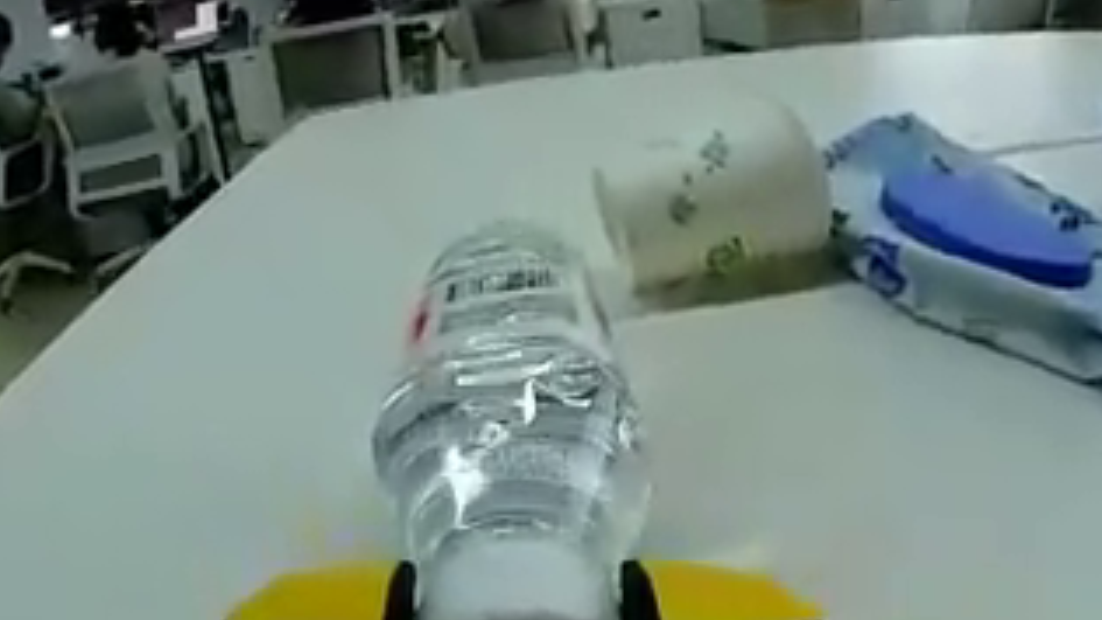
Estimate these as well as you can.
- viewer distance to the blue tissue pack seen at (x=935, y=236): 26.3 cm
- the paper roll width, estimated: 6.0 cm
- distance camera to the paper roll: 28.3 cm
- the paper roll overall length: 9.1 cm
